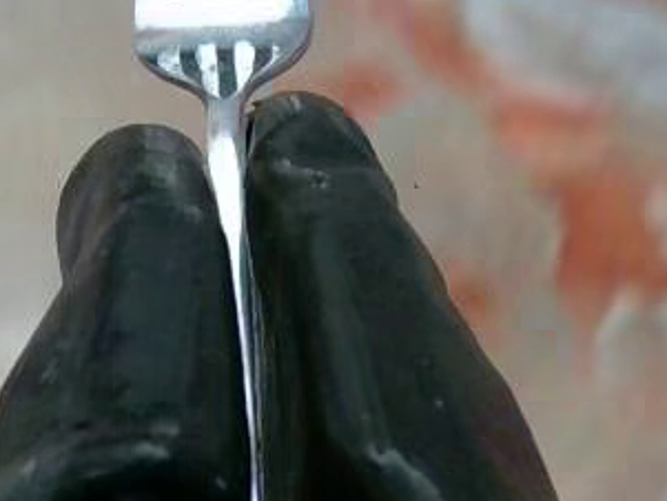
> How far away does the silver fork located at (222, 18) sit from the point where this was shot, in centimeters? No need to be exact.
I'd estimate 11cm.
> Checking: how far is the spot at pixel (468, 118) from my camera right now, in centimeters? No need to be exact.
About 23cm from the camera.
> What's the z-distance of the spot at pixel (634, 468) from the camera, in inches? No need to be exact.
I'd estimate 7in.
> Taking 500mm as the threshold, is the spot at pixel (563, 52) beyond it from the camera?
No
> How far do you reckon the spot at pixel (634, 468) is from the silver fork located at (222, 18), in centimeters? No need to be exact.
Roughly 11cm.
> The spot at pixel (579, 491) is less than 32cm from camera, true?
Yes
